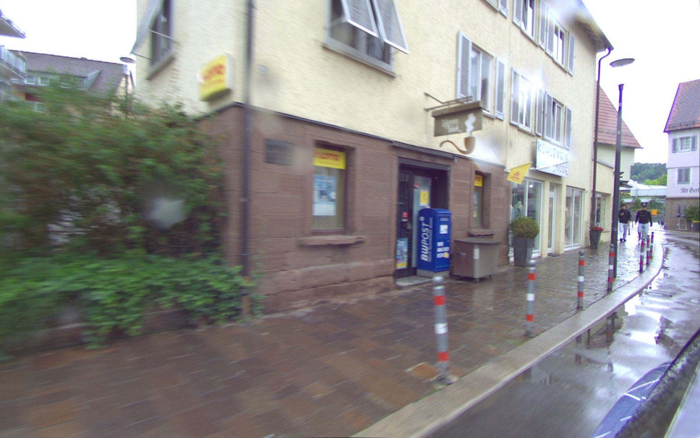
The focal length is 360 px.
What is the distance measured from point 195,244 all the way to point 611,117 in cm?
2947

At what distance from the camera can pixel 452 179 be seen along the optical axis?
25.6ft

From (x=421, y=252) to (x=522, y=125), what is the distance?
18.3 feet

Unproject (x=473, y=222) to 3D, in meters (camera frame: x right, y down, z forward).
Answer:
(3.24, 0.18, 9.17)

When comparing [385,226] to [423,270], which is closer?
[385,226]

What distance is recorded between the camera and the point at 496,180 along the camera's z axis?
9291 millimetres

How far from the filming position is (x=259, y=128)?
4629 millimetres

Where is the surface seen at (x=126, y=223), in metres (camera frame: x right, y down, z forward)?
(-2.43, 0.10, 4.03)

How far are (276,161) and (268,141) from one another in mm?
277

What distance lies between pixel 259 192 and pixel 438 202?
177 inches

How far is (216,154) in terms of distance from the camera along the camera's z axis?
474 centimetres

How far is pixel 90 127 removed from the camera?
364 centimetres

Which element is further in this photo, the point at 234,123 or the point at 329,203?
the point at 329,203

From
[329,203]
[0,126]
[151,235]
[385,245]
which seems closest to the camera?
[0,126]

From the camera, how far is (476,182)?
9.02 meters

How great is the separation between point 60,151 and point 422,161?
5.57 m

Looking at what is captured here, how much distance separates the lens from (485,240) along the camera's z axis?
24.5 feet

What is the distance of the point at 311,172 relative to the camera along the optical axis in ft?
18.8

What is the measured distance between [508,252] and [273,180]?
7448 millimetres

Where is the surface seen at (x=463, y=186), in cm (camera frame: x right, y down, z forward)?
(267, -61, 815)

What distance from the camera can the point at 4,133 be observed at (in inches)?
135

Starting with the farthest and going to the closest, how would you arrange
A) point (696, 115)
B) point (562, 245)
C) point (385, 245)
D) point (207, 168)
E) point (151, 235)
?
1. point (696, 115)
2. point (562, 245)
3. point (385, 245)
4. point (151, 235)
5. point (207, 168)
